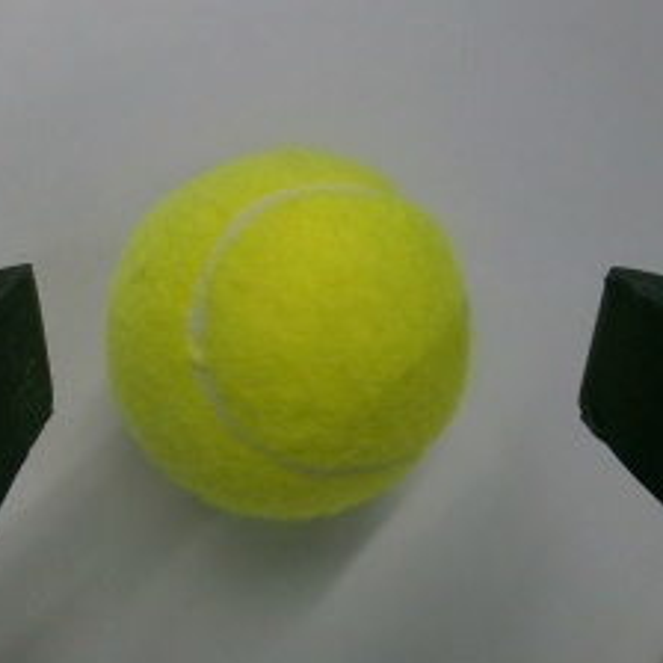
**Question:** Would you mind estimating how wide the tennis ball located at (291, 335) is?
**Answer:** 6 cm

